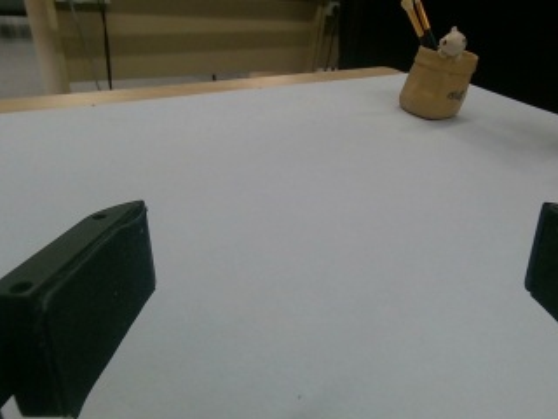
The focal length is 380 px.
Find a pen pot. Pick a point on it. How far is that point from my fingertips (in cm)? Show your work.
Where the fingertips would meet: at (334, 231), depth ≈ 11.2 cm
Pen pot: at (440, 75), depth ≈ 44.6 cm
Ahead = object depth − fingertip depth = 44.6 − 11.2 = 33.4 cm
Right of the fingertips ≈ 15.8 cm
Down from the fingertips ≈ -16.4 cm
Straight-line distance = √(ahead² + right² + down²) = √(33.4² + 15.8² + (-16.4)²) = 40.4 cm
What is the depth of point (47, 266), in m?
0.061
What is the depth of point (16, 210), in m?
0.227
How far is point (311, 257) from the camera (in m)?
0.229
